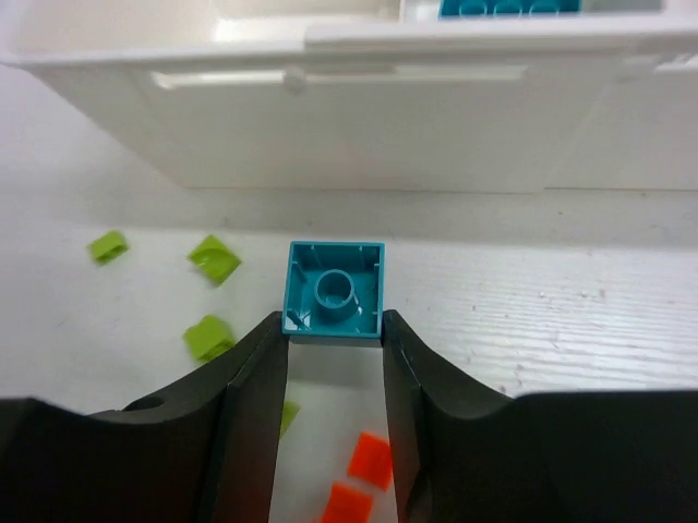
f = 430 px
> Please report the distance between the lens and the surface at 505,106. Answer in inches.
Roughly 5.5 in from the viewpoint.
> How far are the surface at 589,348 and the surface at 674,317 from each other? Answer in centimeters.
The distance is about 3.5 cm.
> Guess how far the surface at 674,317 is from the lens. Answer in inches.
I'd say 6.5 in.
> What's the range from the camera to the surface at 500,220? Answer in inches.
The depth is 7.5 in.
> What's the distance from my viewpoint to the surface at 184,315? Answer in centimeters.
Close to 19.7 cm.
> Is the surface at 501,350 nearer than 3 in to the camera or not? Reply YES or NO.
NO
